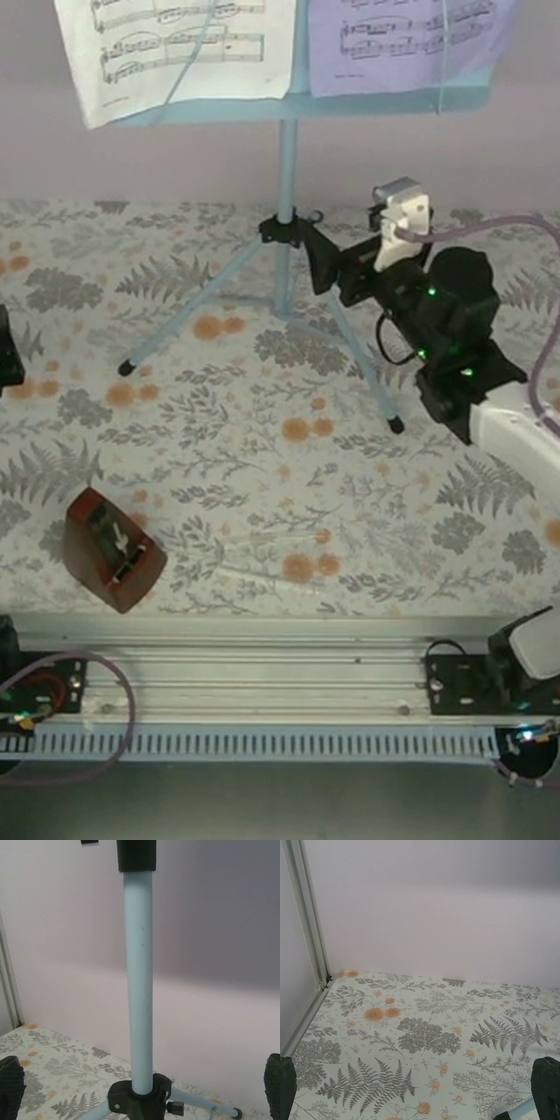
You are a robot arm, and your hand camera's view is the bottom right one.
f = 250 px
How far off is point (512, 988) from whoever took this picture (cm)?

63.5

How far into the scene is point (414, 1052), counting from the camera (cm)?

46.6

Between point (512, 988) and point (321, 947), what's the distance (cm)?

48.4

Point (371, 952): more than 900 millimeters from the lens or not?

No.

